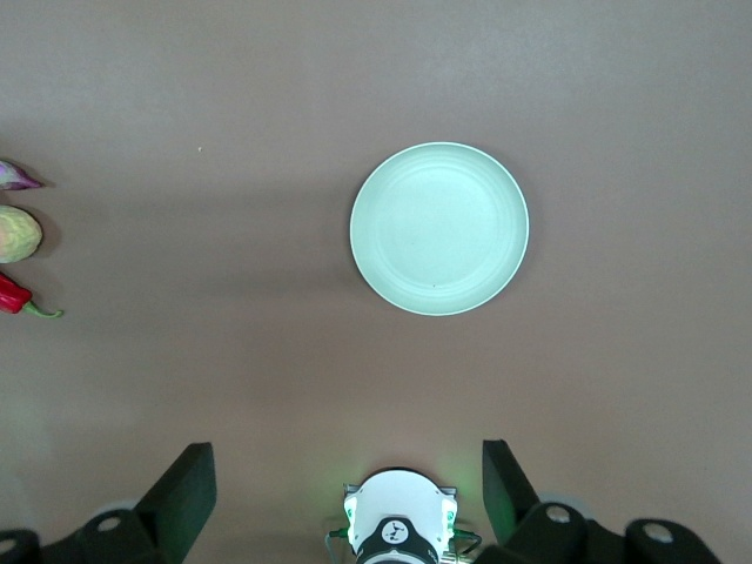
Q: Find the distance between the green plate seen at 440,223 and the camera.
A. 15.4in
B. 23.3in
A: B
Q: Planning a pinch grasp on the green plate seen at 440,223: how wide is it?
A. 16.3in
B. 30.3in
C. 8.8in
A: C
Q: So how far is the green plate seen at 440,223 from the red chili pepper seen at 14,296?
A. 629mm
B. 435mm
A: A
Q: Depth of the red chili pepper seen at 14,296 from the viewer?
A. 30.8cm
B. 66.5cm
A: B
